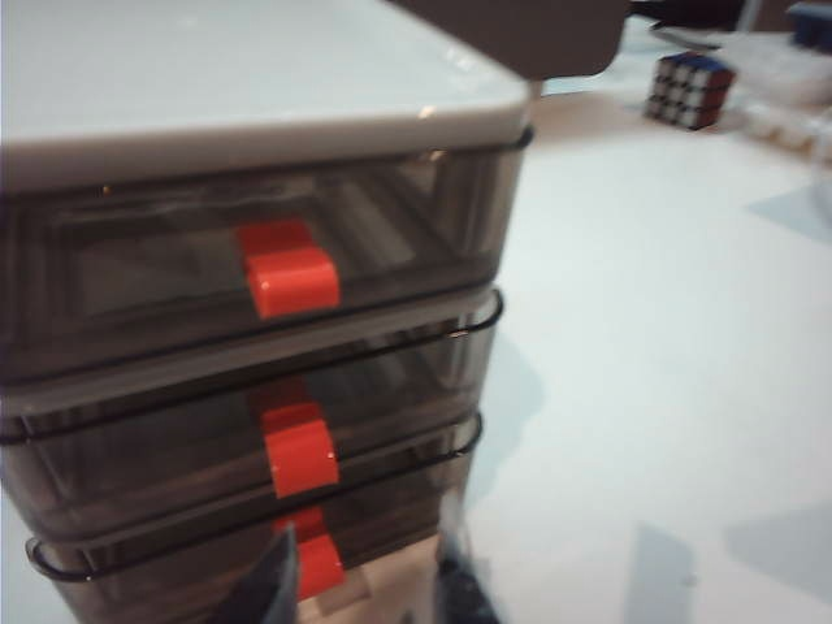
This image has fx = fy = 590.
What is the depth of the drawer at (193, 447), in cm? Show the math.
Real size ≈ 12.8 cm
Endpoints: (9, 494), (483, 374)
Size in pixels = √((483 − 9)² + (494 − 374)²) = 489 px
Distance from the camera = focal length × real size ÷ size in pixels = 590 × 12.8 ÷ 489 = 15.4 cm
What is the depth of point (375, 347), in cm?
15.9
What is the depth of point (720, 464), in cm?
26.1
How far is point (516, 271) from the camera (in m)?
0.376
